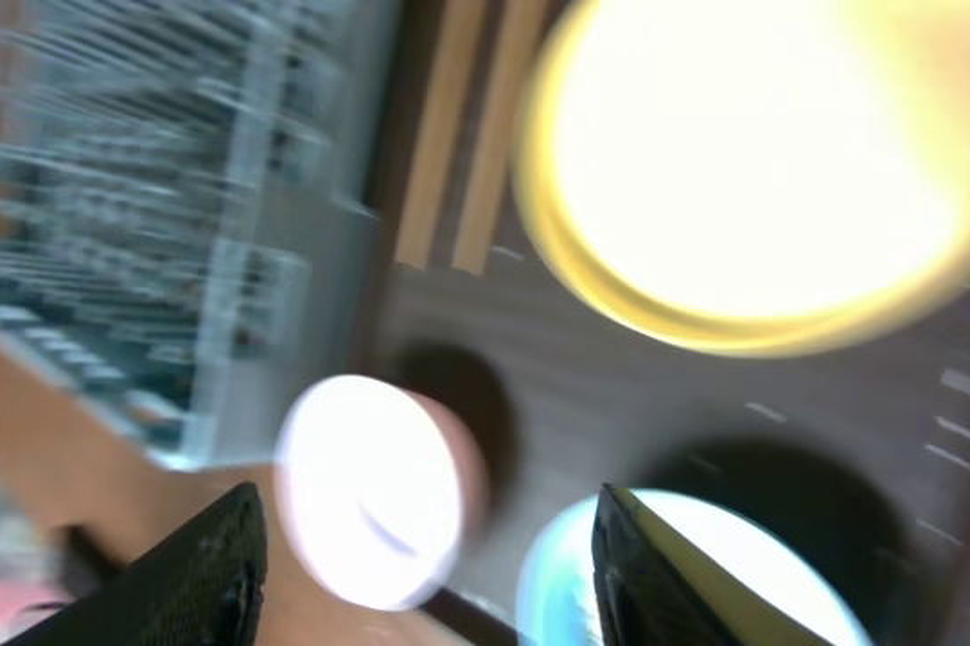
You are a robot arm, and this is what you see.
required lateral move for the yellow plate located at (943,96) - right
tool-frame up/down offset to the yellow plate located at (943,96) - up: 59 millimeters
